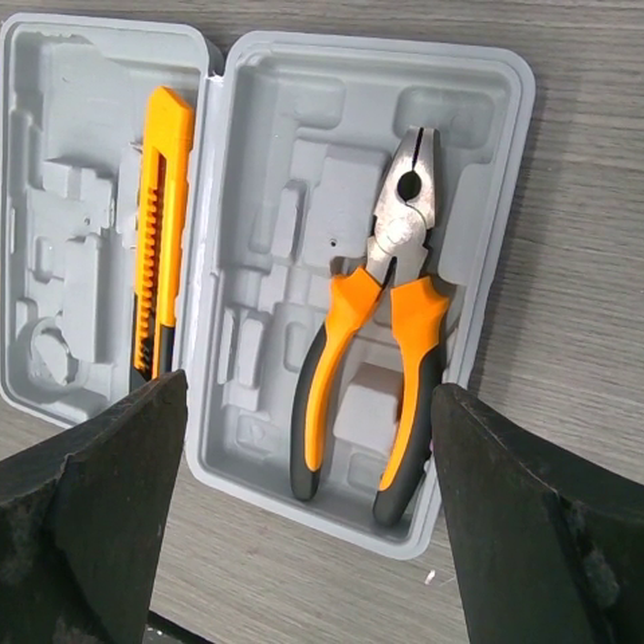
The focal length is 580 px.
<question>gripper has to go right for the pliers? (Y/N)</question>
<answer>Y.</answer>
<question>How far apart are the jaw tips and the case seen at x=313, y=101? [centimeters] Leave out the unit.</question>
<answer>14.2</answer>
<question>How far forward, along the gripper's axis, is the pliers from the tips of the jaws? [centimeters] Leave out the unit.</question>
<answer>9.1</answer>
